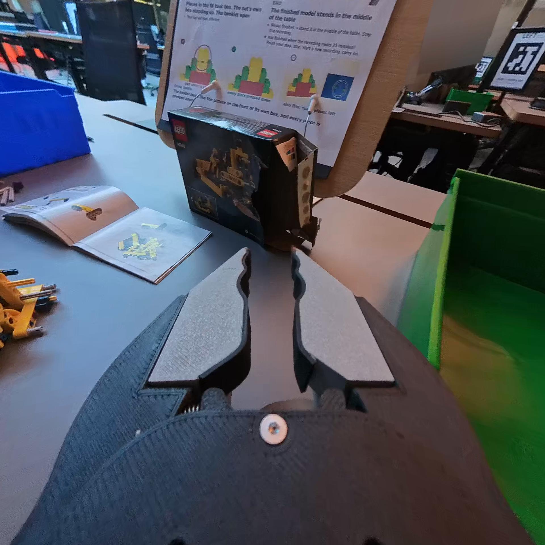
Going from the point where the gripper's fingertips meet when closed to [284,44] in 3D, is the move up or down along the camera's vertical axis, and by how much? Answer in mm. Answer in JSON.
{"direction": "up", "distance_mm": 259}

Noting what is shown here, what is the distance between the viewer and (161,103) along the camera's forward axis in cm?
35.6

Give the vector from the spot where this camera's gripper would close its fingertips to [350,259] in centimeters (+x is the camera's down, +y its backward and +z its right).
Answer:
(-0.2, -13.5, 9.9)

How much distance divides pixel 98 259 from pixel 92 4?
183.7cm

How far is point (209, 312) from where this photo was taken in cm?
8.6

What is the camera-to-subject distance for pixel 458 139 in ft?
4.344

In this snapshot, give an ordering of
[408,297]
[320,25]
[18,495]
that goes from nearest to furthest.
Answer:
1. [18,495]
2. [408,297]
3. [320,25]

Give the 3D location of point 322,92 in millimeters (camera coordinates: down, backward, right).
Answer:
(-211, -268, 59)

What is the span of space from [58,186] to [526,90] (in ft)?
9.524

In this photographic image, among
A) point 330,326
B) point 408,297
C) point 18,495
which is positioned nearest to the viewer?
point 330,326

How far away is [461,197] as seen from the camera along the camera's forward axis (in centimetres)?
26.2

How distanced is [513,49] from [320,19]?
2317mm

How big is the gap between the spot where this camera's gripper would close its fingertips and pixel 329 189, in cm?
17.6

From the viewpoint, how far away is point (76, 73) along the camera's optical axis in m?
2.784

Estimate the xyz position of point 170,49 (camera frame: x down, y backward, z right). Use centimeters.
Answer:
(-32.4, -33.2, -14.8)

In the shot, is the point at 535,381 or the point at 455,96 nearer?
the point at 535,381

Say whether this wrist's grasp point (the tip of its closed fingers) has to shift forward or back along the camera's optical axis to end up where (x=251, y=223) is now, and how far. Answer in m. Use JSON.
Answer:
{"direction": "forward", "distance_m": 0.127}

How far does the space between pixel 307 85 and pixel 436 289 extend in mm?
284

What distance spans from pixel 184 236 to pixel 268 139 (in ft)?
0.509

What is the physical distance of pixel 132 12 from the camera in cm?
110.2

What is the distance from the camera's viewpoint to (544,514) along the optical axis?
0.133 m

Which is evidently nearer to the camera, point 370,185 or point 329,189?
point 329,189

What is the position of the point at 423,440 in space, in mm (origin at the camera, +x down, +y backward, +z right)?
(38, -52, 34)

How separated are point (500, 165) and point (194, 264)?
2.119 metres

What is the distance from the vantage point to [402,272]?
0.278 meters

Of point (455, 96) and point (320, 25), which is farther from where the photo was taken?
point (455, 96)

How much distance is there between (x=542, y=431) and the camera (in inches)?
6.48
